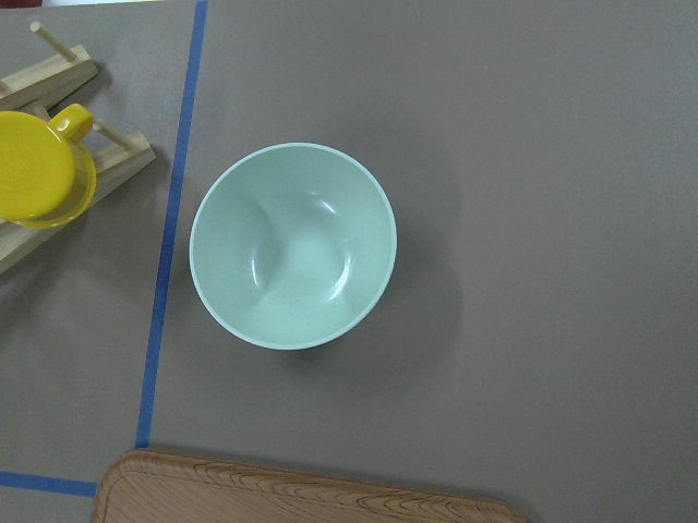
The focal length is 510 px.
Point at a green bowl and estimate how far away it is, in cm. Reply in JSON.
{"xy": [295, 239], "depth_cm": 37.2}
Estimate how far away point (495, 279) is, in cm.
35.5
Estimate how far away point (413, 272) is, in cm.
36.3
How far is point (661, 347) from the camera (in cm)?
33.2
